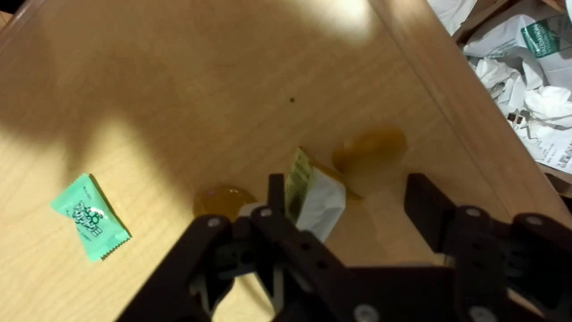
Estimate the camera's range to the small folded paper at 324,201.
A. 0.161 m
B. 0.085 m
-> A
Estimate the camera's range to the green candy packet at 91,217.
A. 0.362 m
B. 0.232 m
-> B
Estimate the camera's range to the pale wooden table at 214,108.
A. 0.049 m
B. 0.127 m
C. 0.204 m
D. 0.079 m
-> C
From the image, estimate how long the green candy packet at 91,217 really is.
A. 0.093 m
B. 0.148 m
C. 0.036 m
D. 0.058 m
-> D
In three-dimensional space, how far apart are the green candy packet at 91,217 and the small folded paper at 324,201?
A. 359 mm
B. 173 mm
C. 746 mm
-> B
